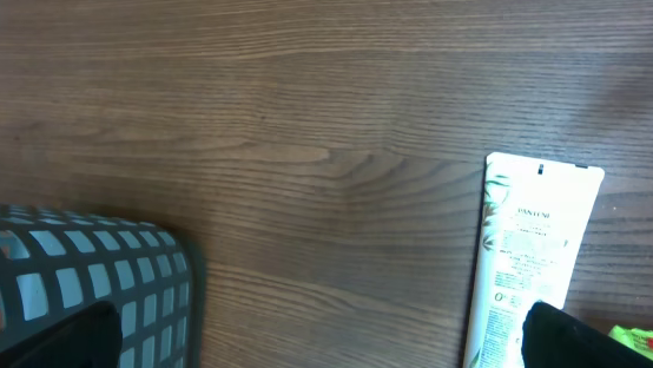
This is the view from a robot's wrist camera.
[request] Locate a white tube with one point.
[reply] column 527, row 271
[request] What distance is there between the spot at pixel column 263, row 247 and the spot at pixel column 367, row 20?
[reply] 22.6 cm
[request] Camera-to-spot at pixel column 46, row 109 range?
[reply] 45.3 cm
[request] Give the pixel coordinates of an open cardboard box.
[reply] Not visible
